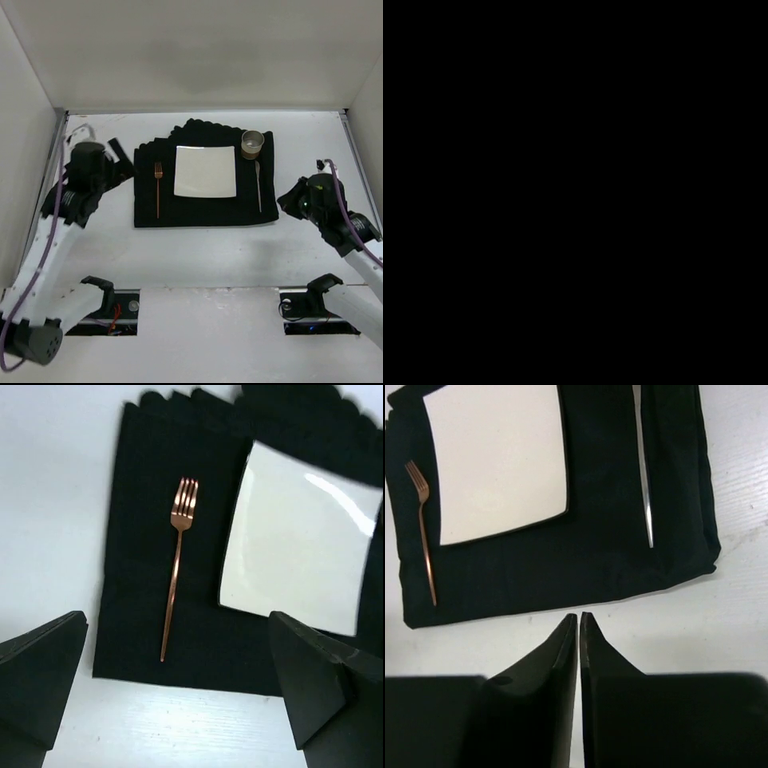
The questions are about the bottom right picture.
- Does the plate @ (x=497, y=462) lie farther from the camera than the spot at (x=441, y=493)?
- no
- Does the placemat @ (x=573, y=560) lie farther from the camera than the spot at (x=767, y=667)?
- yes
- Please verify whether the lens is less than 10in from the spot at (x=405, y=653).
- no
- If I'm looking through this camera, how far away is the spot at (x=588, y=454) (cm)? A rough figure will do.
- about 32cm
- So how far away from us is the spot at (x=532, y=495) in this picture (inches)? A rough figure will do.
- about 14in
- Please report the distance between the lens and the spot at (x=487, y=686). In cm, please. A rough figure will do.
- about 3cm
